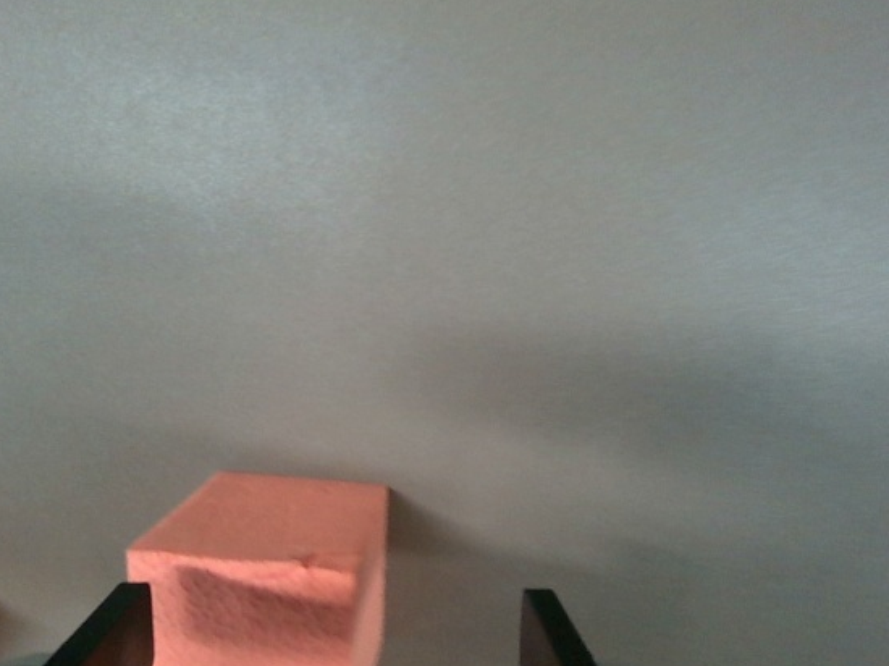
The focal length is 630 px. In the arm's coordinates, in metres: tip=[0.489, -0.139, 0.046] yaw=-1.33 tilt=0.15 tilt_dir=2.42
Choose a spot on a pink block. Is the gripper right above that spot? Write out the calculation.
Pink block: pixel (265, 569)
Going straight down, the gripper lands at: (337, 620)
Error right in the picture ≈ -0.017 m
Error up in the picture ≈ 0.016 m
Picture right, in the arm's axes = (cos(yaw), sin(yaw)) = (cos(-1.33), sin(-1.33)) = (0.238, -0.971)
Picture up, in the arm's axes = (-sin(yaw), cos(yaw)) = (0.971, 0.238)
Move = error right · picture right + error up · picture up = -0.017 · (0.238, -0.971) + 0.016 · (0.971, 0.238) = (0.011, 0.020) m
New position = tip + move = (0.489, -0.139) + (0.011, 0.020) = (0.500, -0.119) m
Length of the move = √(0.011² + 0.020²) = 0.023 m
Lined up (within 0.02 m)? 0.023 ≥ 0.02, so no
